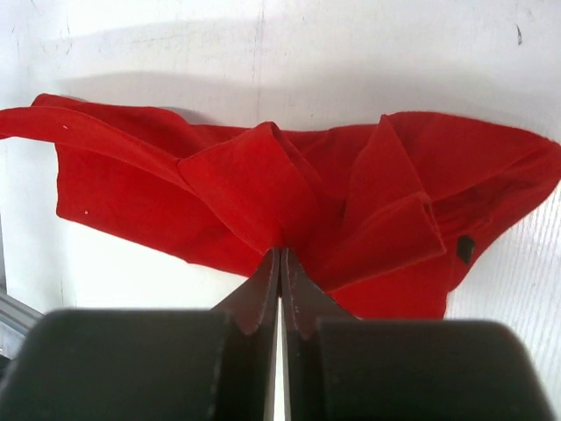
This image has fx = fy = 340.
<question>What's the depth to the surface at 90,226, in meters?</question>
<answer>The depth is 0.50 m.</answer>
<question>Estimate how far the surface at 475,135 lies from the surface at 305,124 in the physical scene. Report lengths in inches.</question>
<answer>Looks like 6 in.</answer>
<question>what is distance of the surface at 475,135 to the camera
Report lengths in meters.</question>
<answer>0.24 m from the camera.</answer>
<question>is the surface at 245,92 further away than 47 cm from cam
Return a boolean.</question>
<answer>false</answer>
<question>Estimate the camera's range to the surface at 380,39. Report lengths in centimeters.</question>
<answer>27 cm.</answer>
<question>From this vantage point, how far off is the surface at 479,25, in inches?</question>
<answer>That's 9 in.</answer>
